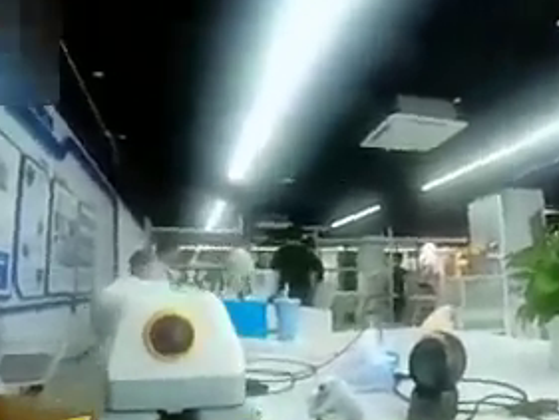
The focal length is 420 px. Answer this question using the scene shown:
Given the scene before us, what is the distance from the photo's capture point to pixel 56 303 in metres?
3.116

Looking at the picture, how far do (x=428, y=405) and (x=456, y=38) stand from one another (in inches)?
115.66

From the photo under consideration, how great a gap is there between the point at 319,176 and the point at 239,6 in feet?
10.580

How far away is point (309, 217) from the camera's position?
17.571ft

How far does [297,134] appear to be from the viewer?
4495mm

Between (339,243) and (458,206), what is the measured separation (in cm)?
165.5

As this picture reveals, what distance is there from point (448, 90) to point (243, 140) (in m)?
2.107

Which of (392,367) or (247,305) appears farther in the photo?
(247,305)

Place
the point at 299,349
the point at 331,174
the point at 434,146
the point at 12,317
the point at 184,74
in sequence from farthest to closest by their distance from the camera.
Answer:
the point at 331,174, the point at 434,146, the point at 184,74, the point at 12,317, the point at 299,349

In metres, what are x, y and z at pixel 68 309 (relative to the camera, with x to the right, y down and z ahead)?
(-1.920, 0.936, 3.463)

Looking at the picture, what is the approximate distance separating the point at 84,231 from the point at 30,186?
57.52 inches

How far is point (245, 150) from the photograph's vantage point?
4.486 m

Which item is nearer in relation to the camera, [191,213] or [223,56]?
[223,56]

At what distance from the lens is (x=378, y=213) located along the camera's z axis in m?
5.249

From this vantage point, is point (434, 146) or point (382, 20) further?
point (434, 146)

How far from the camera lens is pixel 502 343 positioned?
1.191 meters

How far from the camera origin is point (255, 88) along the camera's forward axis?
133.89 inches

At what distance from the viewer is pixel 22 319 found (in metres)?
2.425

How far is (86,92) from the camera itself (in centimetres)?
329.3

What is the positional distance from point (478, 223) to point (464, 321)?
180.4 cm

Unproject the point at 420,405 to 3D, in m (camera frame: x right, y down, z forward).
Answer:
(0.227, 0.285, 0.564)

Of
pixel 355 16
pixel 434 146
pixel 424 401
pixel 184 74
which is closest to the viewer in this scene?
pixel 424 401

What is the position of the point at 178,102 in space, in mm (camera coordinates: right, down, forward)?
(-876, -964, 3586)
